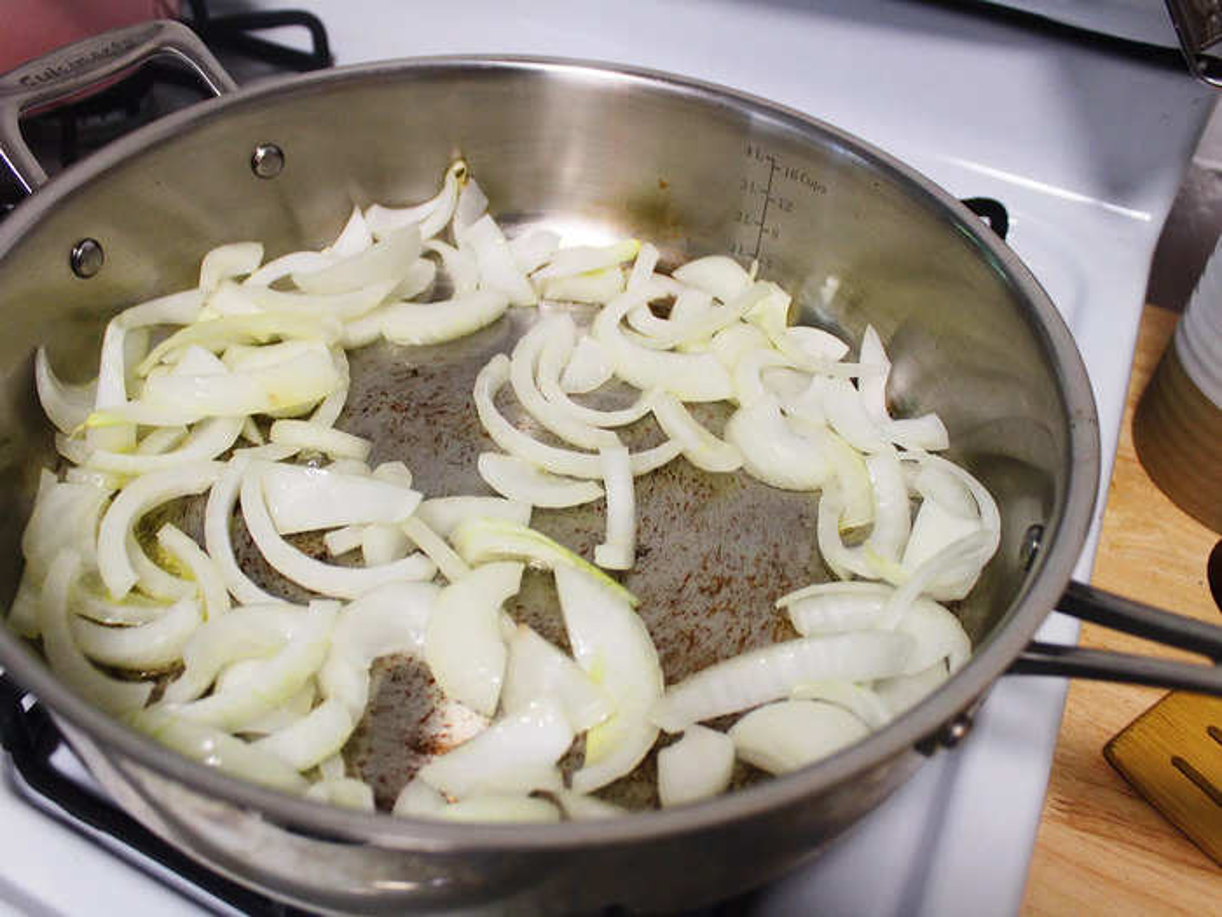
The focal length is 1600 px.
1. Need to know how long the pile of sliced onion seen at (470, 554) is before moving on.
26.8 cm
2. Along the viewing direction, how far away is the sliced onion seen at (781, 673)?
41.0 cm
